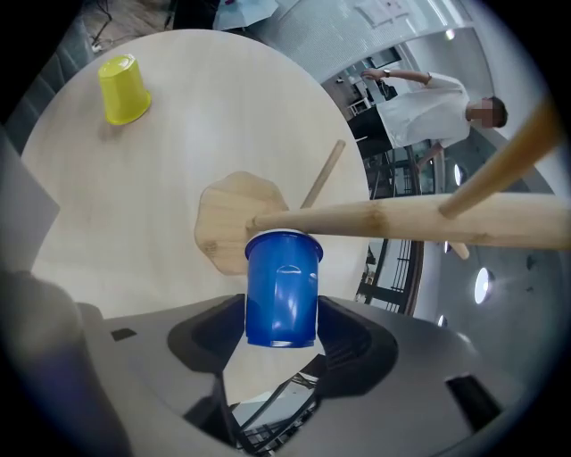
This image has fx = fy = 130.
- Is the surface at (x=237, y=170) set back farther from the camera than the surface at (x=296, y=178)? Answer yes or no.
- no
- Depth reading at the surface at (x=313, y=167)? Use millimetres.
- Estimated at 298 mm.
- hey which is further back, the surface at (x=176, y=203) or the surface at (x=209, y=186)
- Looks like the surface at (x=209, y=186).
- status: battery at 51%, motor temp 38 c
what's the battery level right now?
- the battery is at 51%.
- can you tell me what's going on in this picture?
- a gripper is holding a blue cup next to a wooden stand with pegs on a round table, with a yellow cup off to the side and a person in the background.
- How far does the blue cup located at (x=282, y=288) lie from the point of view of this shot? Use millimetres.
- Approximately 83 mm.
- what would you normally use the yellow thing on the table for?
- it's a cup, so it's normally used for drinking.
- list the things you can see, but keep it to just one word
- cups
